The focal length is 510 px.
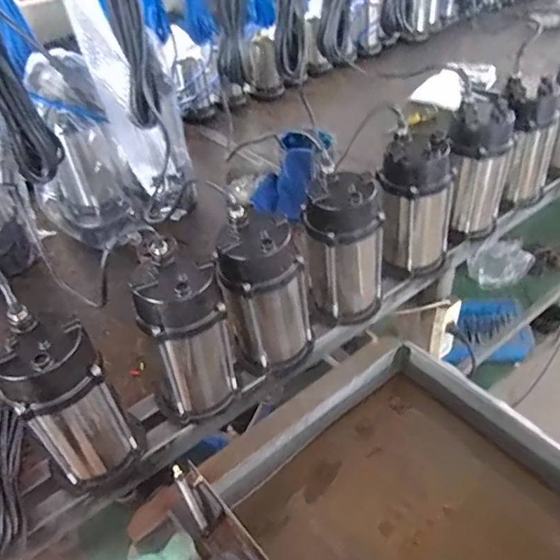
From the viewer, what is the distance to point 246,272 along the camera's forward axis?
0.743 meters

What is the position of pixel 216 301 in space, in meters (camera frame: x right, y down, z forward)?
(-0.089, 0.030, 0.711)

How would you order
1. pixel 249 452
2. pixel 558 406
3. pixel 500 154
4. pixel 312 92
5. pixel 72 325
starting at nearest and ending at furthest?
pixel 72 325
pixel 249 452
pixel 500 154
pixel 558 406
pixel 312 92

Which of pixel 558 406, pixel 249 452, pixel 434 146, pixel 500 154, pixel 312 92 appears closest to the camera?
pixel 249 452

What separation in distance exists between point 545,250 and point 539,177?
1319 mm

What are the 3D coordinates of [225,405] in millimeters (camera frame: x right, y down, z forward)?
(-89, 205, 823)

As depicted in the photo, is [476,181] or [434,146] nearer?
[434,146]

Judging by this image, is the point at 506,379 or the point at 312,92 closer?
the point at 506,379

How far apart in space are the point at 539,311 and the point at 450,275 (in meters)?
0.910

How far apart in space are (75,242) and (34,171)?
399mm

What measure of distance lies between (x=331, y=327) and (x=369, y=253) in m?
0.155

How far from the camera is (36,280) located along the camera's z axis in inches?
47.11

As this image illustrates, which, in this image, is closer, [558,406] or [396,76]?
[558,406]

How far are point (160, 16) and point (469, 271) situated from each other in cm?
162.9

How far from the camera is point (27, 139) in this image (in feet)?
2.769

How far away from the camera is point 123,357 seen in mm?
934

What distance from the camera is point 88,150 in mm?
1073

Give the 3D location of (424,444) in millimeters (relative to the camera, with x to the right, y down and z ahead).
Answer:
(288, 327, 994)

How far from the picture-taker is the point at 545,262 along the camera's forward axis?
2346 mm

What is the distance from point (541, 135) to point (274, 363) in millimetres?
765

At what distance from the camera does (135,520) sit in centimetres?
70.7

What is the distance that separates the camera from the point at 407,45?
2157 millimetres

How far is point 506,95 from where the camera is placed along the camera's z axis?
1087mm
